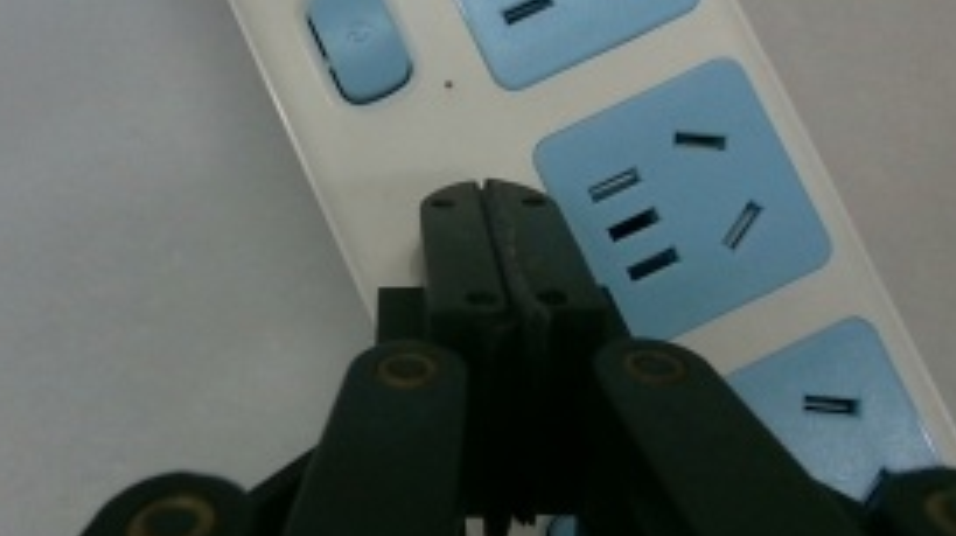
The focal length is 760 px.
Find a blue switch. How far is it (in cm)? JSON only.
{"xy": [358, 40], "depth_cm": 11.4}
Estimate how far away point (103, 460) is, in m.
0.139
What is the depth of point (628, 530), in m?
0.065
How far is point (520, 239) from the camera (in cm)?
8.4
